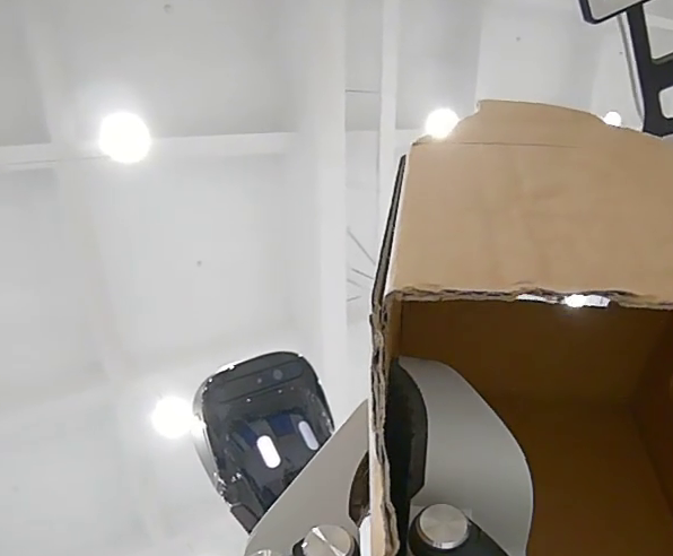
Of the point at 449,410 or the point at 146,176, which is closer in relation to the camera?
the point at 449,410

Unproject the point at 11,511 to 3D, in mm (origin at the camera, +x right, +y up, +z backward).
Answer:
(-2189, -1551, -3594)

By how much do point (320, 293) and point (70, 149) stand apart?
4.927 ft

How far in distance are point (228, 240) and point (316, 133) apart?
30.88 inches

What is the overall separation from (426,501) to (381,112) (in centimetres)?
341.8

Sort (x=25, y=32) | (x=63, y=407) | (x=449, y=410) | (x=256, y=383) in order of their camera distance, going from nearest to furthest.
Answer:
1. (x=449, y=410)
2. (x=256, y=383)
3. (x=25, y=32)
4. (x=63, y=407)

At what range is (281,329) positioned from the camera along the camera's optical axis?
11.359 feet

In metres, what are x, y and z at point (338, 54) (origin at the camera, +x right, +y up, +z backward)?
(-0.007, 1.166, -3.174)

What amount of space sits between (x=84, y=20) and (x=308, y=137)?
1.196 meters

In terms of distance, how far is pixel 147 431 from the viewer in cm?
348.9

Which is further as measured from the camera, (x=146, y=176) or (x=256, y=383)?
(x=146, y=176)

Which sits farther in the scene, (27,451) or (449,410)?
(27,451)

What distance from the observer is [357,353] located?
352.3 centimetres

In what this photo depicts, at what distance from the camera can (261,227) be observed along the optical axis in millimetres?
3346

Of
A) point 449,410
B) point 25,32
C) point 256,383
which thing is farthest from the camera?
point 25,32

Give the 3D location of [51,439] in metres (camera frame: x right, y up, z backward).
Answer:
(-1.844, -1.036, -3.528)

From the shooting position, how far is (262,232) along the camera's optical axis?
11.000 feet

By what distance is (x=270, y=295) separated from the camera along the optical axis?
134.81 inches

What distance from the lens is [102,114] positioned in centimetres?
315.0

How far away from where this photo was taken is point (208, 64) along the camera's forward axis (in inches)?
123.81

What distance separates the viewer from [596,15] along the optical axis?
0.216 metres

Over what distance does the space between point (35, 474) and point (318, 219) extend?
2458mm

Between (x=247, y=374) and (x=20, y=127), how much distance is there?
126.06 inches
